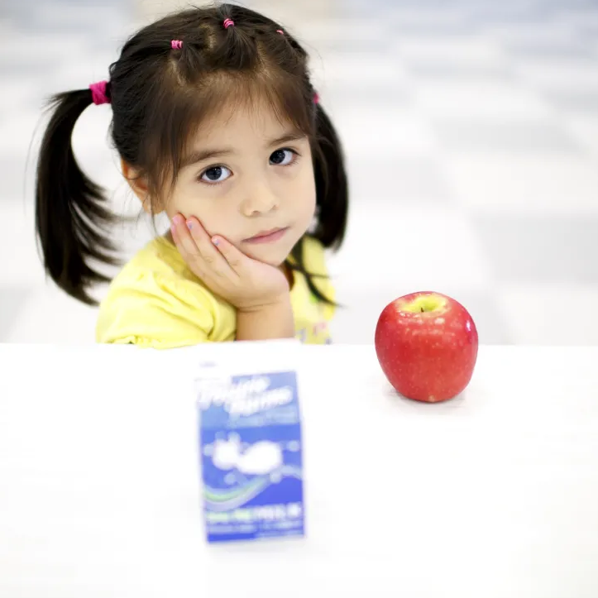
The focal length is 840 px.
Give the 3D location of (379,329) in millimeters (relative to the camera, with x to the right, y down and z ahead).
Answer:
(88, 34, 923)

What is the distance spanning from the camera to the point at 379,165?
3.27m

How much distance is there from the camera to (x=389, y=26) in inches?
213

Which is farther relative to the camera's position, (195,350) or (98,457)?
(195,350)

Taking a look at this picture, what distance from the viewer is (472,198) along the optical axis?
9.87 feet

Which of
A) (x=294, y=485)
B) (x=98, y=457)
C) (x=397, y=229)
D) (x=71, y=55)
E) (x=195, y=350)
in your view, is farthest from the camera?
(x=71, y=55)

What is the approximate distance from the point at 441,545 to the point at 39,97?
3.66 meters

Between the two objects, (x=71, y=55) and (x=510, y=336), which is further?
(x=71, y=55)

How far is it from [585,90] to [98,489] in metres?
3.94

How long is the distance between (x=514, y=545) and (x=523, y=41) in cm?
487

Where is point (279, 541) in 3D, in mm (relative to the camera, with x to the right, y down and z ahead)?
(-17, 201, 697)

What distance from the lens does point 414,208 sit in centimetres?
293

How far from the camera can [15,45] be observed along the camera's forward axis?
4791mm

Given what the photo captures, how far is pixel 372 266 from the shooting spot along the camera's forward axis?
101 inches

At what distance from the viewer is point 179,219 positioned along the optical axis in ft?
3.74

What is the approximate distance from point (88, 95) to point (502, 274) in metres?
1.59

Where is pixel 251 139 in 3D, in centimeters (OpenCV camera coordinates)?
(-6, -20, 106)

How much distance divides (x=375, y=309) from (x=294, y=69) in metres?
1.27

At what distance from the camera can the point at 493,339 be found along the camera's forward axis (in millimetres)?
2210

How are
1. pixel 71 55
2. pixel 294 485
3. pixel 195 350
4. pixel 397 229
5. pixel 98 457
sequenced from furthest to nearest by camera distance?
pixel 71 55 > pixel 397 229 > pixel 195 350 > pixel 98 457 > pixel 294 485

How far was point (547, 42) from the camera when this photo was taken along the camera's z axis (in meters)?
5.04

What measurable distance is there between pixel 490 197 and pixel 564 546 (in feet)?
8.05

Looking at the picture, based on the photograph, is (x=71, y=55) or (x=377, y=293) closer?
(x=377, y=293)
